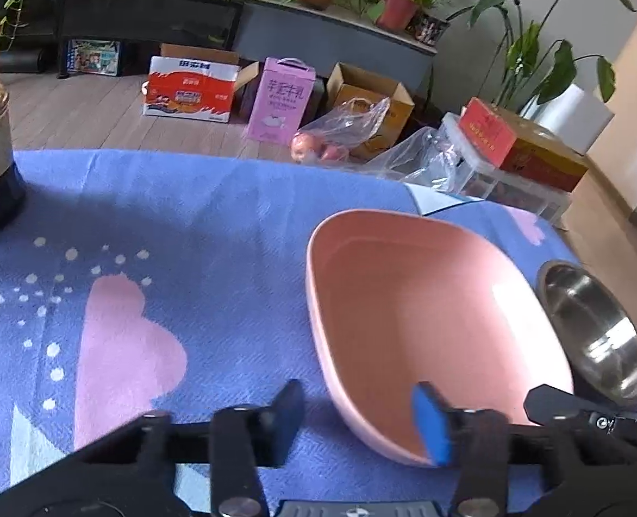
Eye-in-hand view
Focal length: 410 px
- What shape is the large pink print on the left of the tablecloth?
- It is shaped like a heart.
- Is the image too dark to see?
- No, it's well lit
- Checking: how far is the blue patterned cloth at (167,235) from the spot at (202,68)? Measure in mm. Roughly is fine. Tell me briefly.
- I'd say 1021 mm.
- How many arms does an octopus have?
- An octopus has eight arms.
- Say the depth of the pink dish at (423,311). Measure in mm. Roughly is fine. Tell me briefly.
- It's 190 mm away.
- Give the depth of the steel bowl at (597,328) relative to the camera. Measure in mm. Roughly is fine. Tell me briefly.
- Looks like 234 mm.
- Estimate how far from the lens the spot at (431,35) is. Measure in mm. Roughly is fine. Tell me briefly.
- Maybe 1144 mm.
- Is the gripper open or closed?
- Open
